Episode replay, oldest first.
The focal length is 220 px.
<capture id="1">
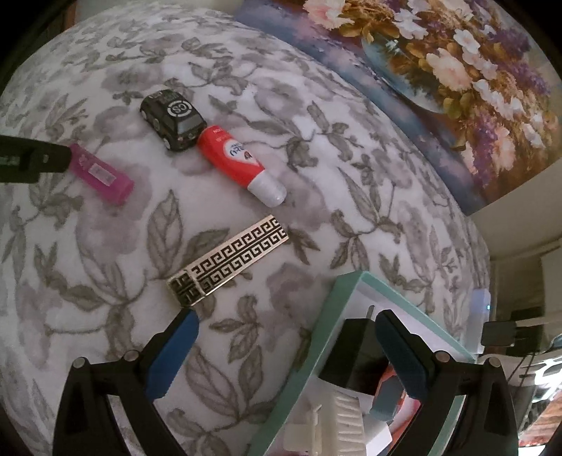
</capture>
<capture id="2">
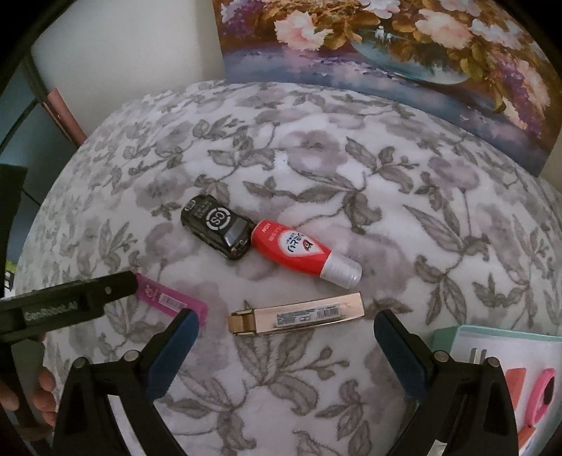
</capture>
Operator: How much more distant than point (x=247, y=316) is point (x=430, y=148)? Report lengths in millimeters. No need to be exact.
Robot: 60 millimetres
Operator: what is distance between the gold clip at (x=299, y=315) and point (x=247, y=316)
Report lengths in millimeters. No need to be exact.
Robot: 30 millimetres
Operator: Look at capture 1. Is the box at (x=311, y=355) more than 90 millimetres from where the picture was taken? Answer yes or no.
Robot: yes
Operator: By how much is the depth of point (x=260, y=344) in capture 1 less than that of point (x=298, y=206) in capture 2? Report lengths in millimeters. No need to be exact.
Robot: 38 millimetres
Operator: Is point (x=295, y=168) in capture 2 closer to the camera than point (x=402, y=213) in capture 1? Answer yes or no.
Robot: yes
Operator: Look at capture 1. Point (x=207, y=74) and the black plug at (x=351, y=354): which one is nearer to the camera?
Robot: the black plug at (x=351, y=354)
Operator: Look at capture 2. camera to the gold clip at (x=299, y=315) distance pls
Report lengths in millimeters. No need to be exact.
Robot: 120 millimetres
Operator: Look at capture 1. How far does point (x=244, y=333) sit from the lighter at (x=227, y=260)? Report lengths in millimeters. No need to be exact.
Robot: 47 millimetres
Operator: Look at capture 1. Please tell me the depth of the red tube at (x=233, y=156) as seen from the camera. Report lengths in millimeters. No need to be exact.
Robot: 131 millimetres
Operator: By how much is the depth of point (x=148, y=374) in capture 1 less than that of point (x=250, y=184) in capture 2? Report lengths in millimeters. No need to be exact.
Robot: 128 millimetres
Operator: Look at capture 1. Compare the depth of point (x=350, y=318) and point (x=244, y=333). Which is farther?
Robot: point (x=350, y=318)
